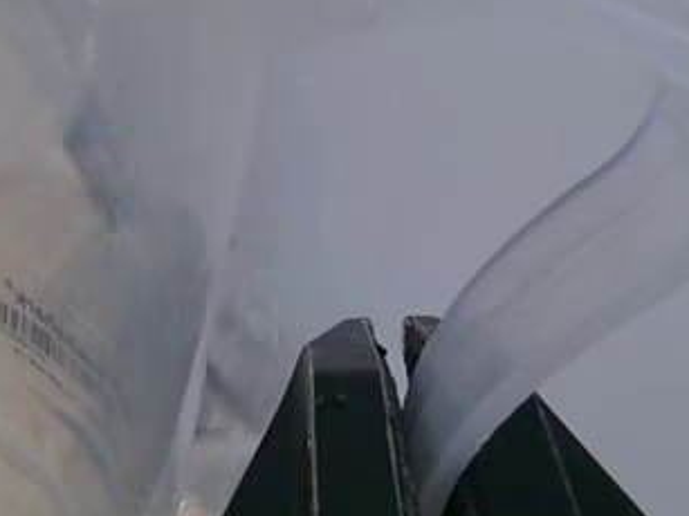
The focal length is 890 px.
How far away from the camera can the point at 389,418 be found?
0.239 feet

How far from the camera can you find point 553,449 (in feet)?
0.237

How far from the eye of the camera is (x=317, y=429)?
2.88 inches

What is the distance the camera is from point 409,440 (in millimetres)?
74

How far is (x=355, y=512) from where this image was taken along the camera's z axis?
2.55 inches

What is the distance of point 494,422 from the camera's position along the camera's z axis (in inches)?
2.88

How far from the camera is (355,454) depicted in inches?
2.74
